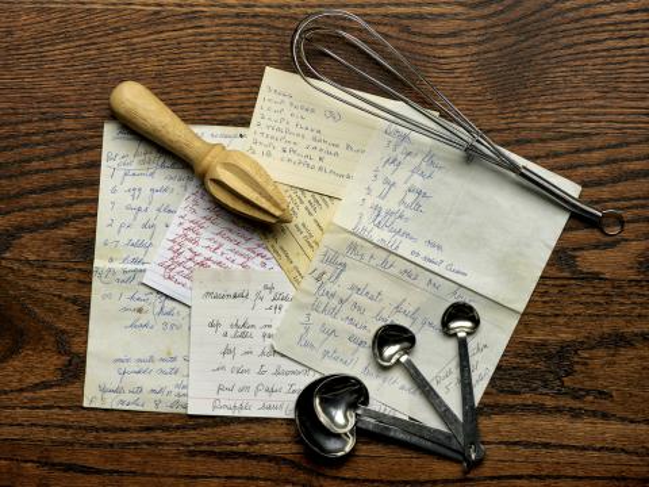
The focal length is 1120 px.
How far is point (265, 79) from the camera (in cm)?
82.3
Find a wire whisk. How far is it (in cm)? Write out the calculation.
Pixel: (413, 80)
Opposite edges: (299, 26), (618, 232)
Span in the image = sqrt((618 - 299)^2 + (232 - 26)^2) = 380 px
Actual span ≈ 27.8 cm
Distance = focal length * actual span / span in the image = 1120 * 27.8 / 380 = 81.9 cm
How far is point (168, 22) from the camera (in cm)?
82.7
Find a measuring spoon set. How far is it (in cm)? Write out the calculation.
Pixel: (352, 399)
Opposite edges: (298, 426), (471, 379)
Span in the image = sqrt((471 - 298)^2 + (426 - 379)^2) = 179 px
Actual span ≈ 12.8 cm
Distance = focal length * actual span / span in the image = 1120 * 12.8 / 179 = 80.1 cm
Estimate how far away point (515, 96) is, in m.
0.820
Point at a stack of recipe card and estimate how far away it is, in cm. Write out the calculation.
Pixel: (303, 263)
Opposite edges: (92, 299), (563, 222)
Span in the image = sqrt((563 - 92)^2 + (299 - 222)^2) = 477 px
Actual span ≈ 34.7 cm
Distance = focal length * actual span / span in the image = 1120 * 34.7 / 477 = 81.5 cm
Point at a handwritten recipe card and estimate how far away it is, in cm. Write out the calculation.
Pixel: (421, 267)
Opposite edges: (323, 372), (507, 175)
Span in the image = sqrt((507 - 323)^2 + (372 - 175)^2) = 270 px
Actual span ≈ 19.6 cm
Distance = focal length * actual span / span in the image = 1120 * 19.6 / 270 = 81.3 cm
